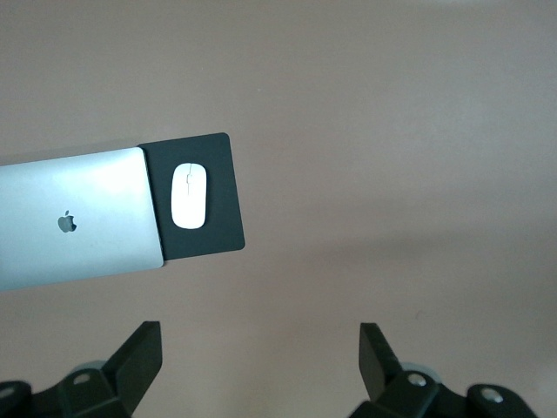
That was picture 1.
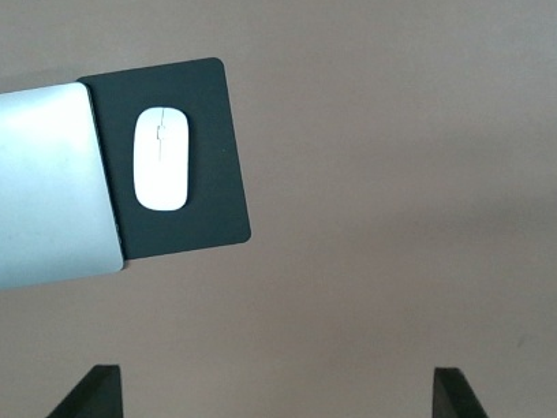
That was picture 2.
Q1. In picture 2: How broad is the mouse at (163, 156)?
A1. approximately 6.0 cm

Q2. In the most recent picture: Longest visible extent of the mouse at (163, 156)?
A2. approximately 11.3 cm

